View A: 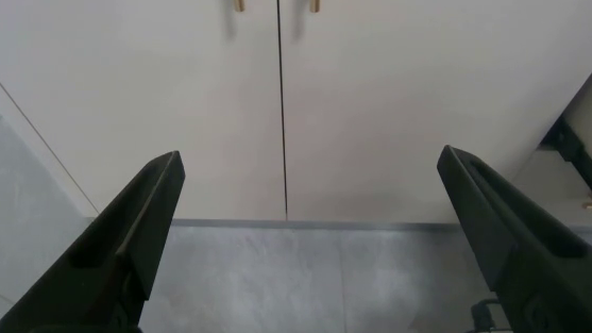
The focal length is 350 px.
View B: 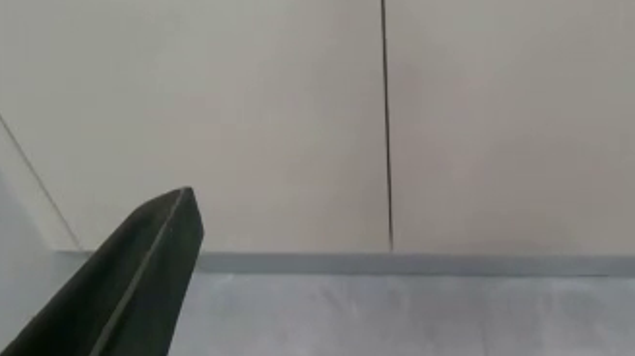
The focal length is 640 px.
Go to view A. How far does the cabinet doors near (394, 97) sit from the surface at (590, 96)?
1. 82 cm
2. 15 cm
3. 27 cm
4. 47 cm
3
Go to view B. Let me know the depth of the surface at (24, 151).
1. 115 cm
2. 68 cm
2
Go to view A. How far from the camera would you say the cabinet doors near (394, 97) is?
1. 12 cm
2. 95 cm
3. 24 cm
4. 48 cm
4
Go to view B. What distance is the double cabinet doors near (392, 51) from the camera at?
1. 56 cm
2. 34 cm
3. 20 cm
1
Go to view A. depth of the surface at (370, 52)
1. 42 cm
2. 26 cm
1
